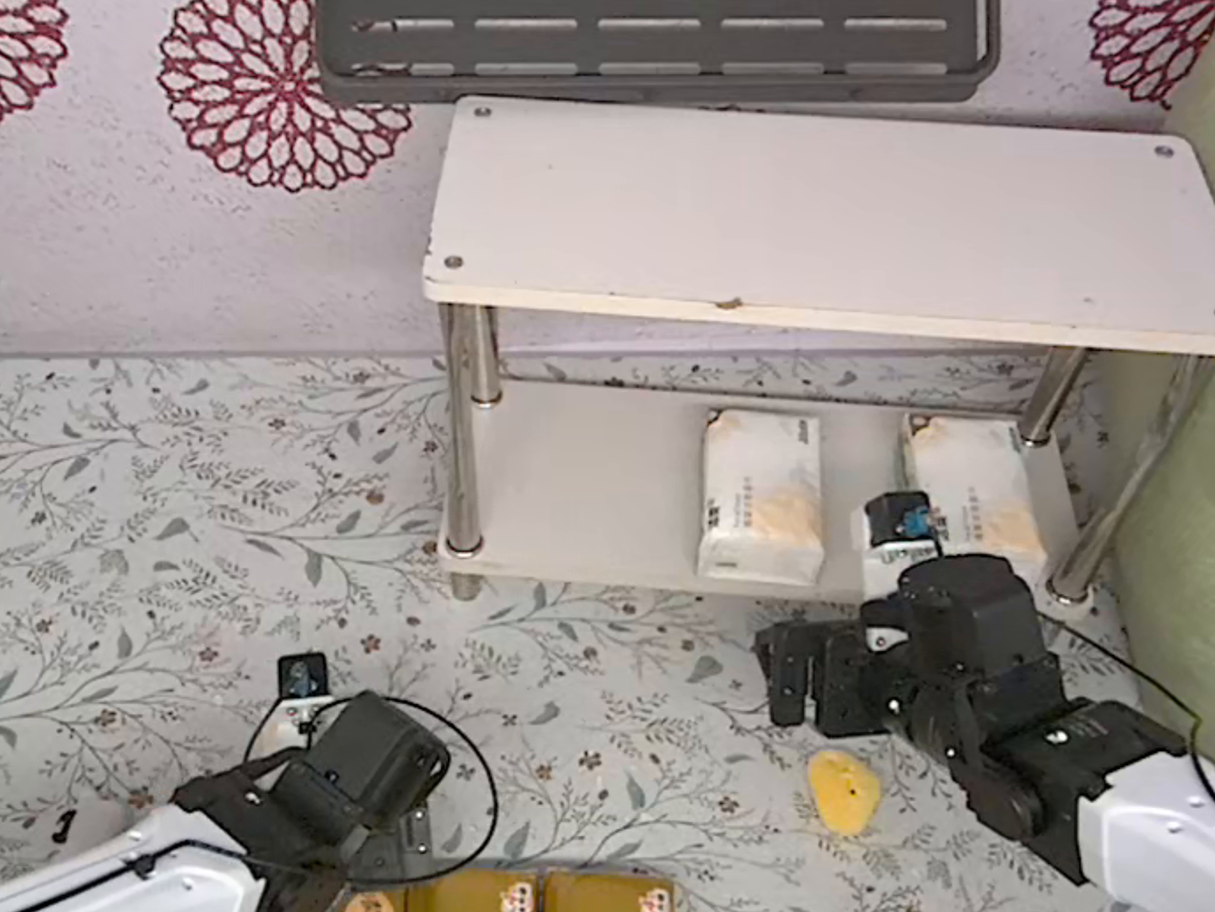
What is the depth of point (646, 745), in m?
0.988
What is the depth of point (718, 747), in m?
0.987
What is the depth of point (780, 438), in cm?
102.5
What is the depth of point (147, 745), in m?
0.990
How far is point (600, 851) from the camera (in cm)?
93.5
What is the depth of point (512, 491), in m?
1.053
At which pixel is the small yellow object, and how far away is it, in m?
(845, 792), 0.934 m
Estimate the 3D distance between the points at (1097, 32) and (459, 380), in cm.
60.4
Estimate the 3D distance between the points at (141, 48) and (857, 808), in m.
0.793
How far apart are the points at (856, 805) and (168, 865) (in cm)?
53.6
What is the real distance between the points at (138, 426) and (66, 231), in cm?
18.3
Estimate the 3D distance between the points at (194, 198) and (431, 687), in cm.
47.7
